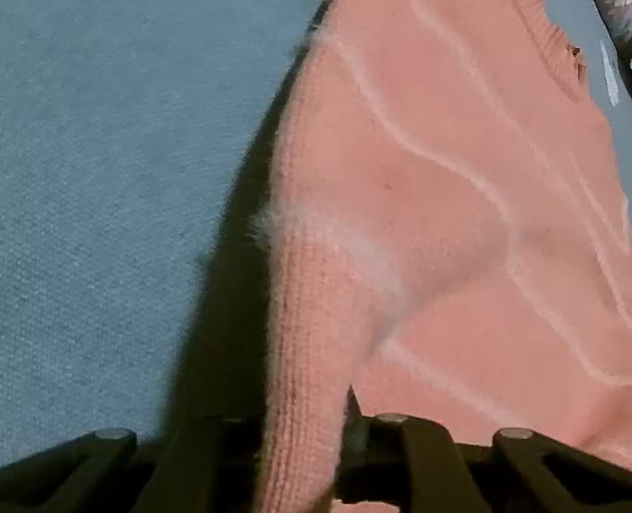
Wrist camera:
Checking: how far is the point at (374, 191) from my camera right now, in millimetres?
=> 169
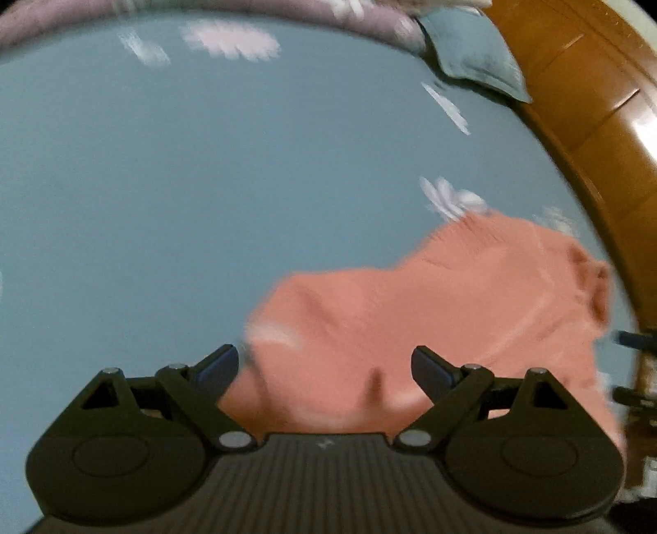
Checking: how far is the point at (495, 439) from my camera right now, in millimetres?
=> 51
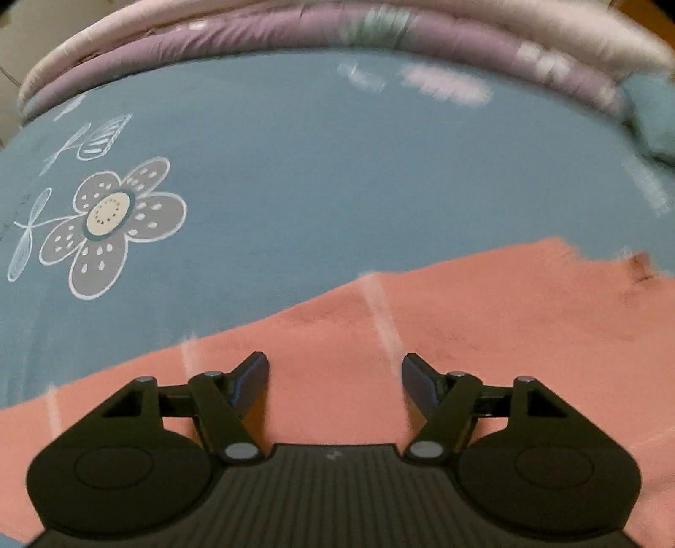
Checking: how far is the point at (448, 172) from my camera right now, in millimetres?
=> 260
